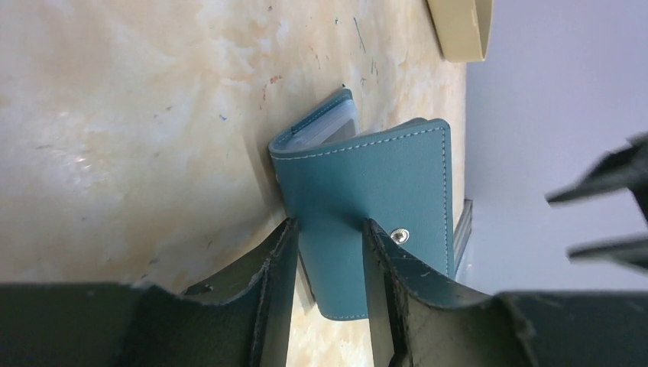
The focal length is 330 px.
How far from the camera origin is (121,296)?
0.107 ft

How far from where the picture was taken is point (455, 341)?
0.047 meters

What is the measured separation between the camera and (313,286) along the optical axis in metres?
0.176

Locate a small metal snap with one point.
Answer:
(399,235)

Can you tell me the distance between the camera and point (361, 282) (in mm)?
169

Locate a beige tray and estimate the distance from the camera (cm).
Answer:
[458,26], 32.9 cm

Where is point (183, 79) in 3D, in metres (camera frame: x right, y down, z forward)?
(-0.048, -0.035, 0.109)

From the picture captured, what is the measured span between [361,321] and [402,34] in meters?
0.234

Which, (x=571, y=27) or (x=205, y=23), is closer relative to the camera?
(x=205, y=23)

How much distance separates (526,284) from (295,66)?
757 mm

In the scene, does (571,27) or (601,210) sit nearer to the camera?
(571,27)

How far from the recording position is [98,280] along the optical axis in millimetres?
92

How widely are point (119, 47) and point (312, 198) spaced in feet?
0.283

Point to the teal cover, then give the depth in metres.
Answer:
[382, 183], 0.140 metres

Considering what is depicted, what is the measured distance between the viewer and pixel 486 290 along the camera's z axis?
768 mm

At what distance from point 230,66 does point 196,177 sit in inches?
1.73

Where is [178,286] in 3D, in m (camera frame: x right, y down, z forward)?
(-0.053, 0.036, 0.114)

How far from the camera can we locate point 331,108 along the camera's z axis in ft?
0.599

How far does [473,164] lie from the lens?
66.1cm

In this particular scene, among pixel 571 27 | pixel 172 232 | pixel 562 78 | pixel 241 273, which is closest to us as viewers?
pixel 241 273
